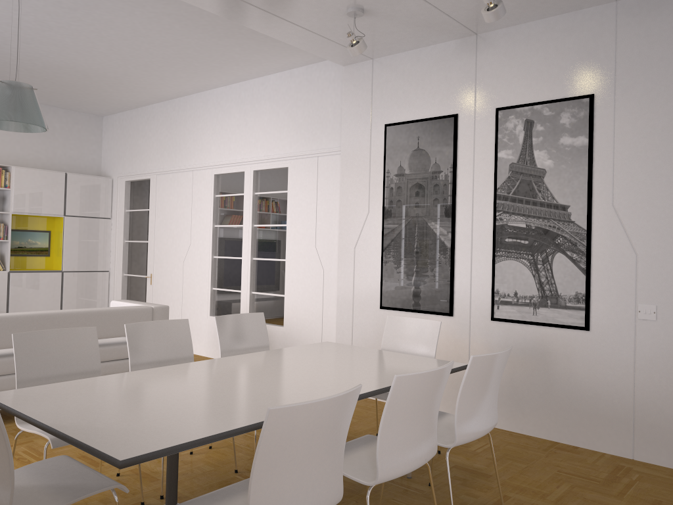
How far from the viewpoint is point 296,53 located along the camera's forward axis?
618 centimetres

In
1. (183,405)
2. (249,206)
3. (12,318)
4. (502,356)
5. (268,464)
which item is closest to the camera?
(268,464)

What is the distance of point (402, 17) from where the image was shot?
15.5 ft

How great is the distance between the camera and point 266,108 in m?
6.98

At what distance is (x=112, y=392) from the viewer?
2.76 metres

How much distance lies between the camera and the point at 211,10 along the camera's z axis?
4671 mm

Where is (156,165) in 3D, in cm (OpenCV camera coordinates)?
(-262, -109, 847)

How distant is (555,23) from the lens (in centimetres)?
460

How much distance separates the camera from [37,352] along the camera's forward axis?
3.24 m

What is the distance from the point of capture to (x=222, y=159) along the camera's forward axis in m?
7.48

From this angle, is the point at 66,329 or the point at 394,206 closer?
the point at 66,329

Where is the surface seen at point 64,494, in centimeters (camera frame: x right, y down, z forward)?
(-104, 97, 222)

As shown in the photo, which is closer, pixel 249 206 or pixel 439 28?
pixel 439 28

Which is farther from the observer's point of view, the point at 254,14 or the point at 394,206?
the point at 394,206

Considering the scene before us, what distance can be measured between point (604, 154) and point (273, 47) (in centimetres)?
341

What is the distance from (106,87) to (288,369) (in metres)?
5.81

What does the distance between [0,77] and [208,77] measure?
2.71 meters

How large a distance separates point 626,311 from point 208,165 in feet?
17.3

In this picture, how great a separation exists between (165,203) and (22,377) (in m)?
5.35

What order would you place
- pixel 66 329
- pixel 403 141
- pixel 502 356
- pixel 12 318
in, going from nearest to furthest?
pixel 502 356
pixel 66 329
pixel 12 318
pixel 403 141

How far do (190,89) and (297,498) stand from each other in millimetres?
6643

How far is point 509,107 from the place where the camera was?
481 cm

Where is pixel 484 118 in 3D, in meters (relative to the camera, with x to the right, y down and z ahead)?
(1.26, -1.04, 4.97)
